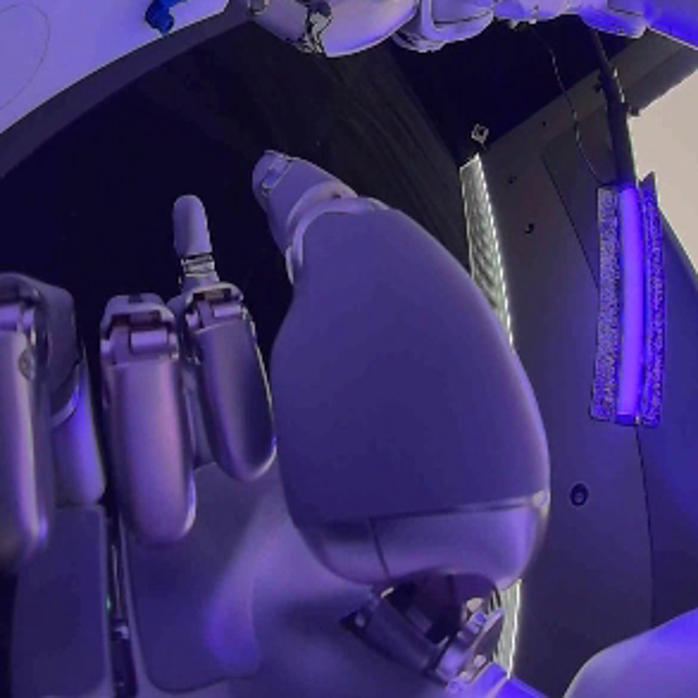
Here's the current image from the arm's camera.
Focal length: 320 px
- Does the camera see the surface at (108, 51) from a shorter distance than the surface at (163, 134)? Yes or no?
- yes
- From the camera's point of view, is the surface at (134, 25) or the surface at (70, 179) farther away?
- the surface at (70, 179)
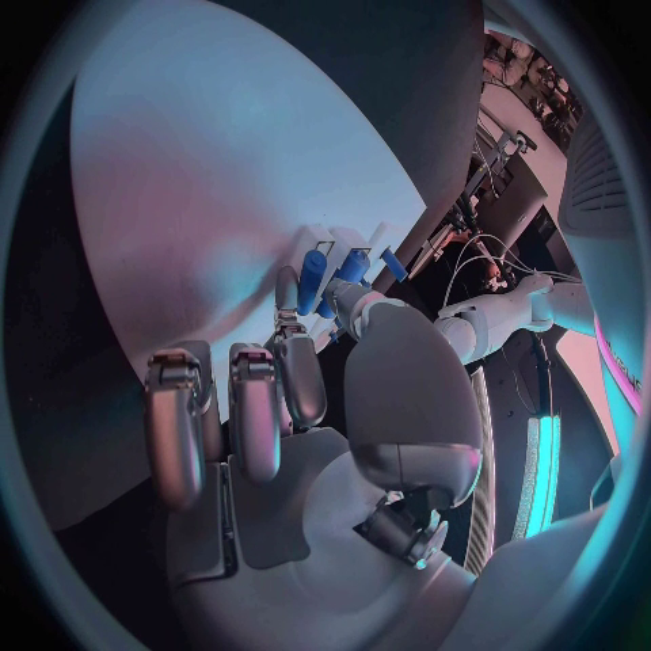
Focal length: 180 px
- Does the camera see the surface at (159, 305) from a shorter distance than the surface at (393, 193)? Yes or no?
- yes
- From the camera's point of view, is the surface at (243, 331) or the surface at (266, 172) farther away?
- the surface at (243, 331)
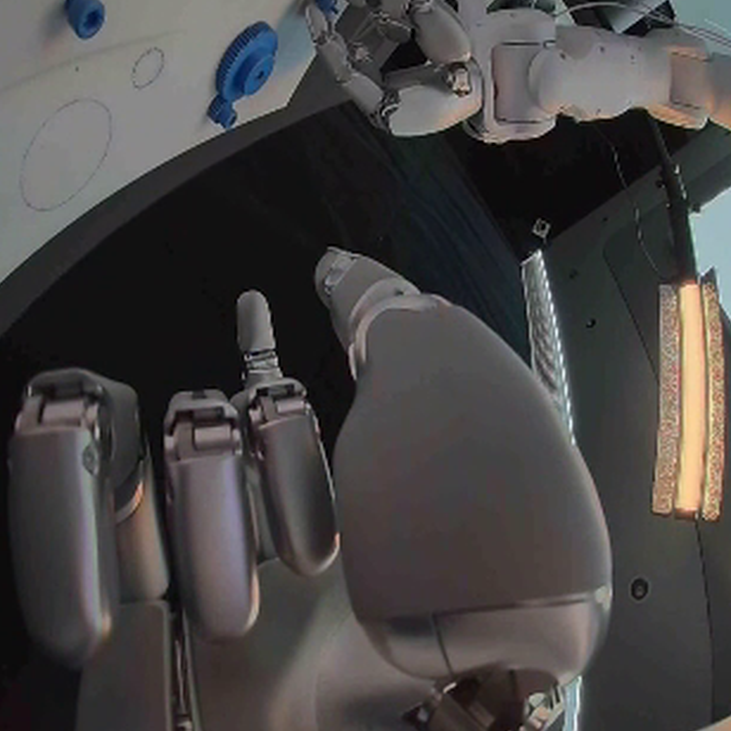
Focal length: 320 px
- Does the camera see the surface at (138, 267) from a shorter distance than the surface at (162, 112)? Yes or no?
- no
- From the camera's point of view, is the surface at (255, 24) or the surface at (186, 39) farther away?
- the surface at (255, 24)
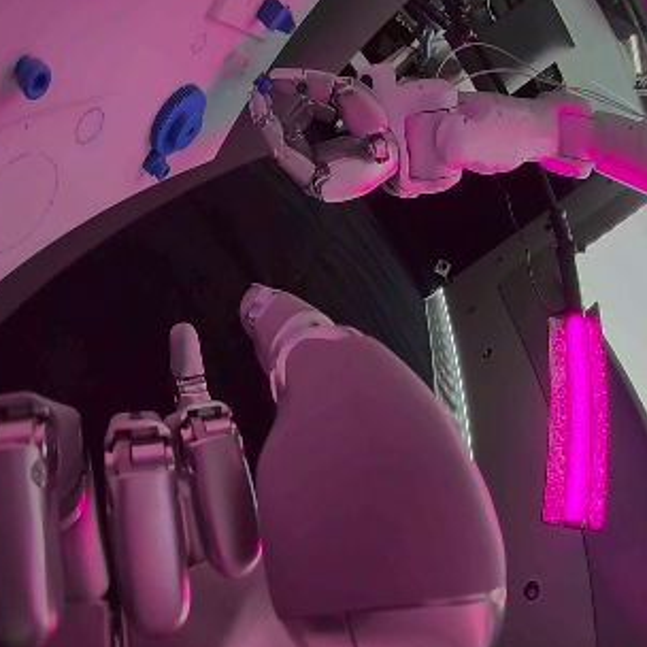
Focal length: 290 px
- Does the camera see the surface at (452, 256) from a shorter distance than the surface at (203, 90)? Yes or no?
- no
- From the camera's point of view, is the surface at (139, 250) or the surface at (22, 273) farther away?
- the surface at (139, 250)
